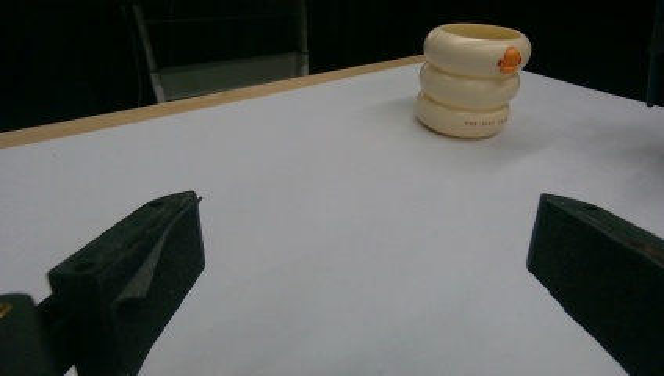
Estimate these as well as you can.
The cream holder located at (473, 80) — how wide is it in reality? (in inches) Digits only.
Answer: 3.8
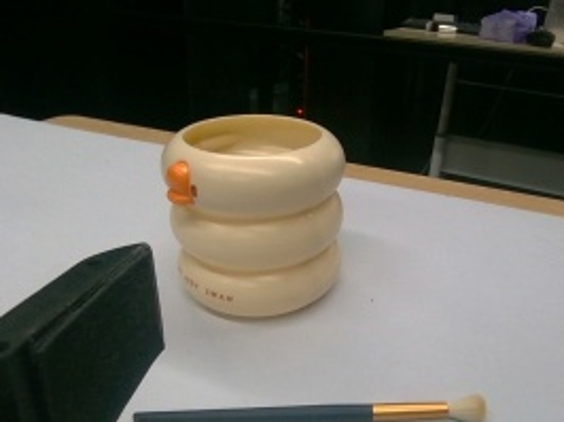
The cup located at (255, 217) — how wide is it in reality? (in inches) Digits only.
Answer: 3.8
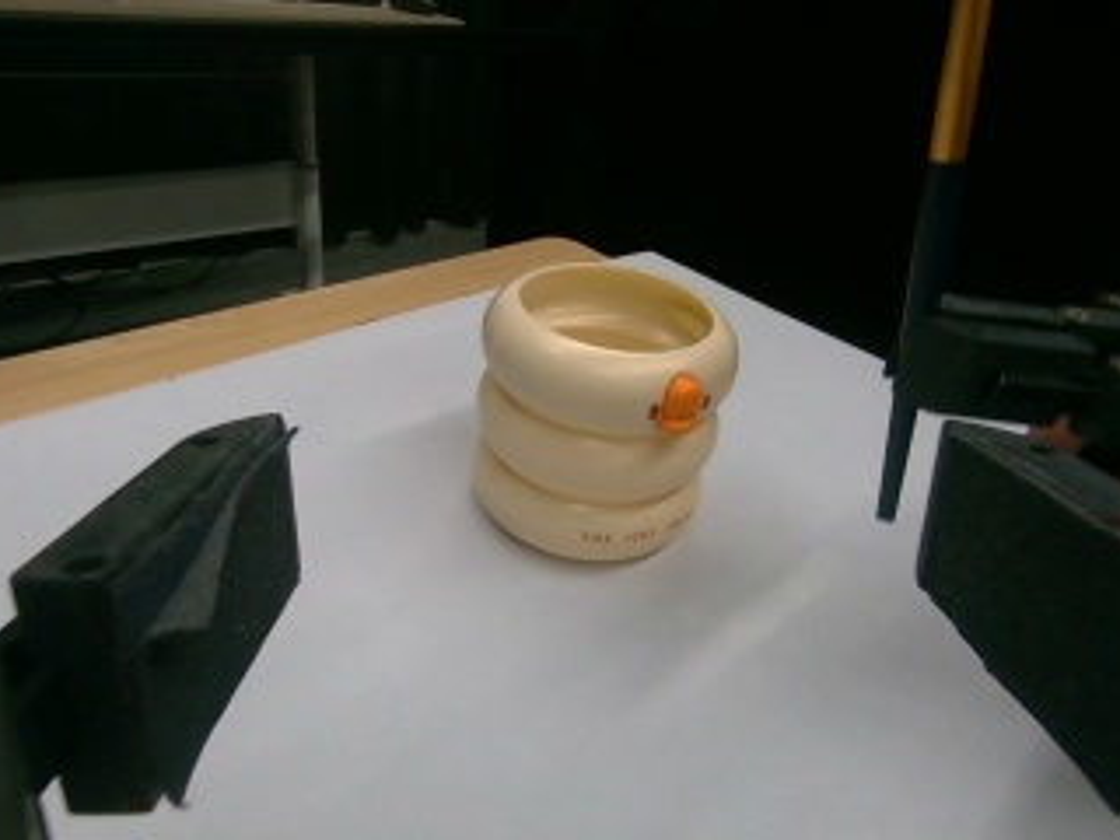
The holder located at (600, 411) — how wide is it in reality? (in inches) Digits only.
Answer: 3.7
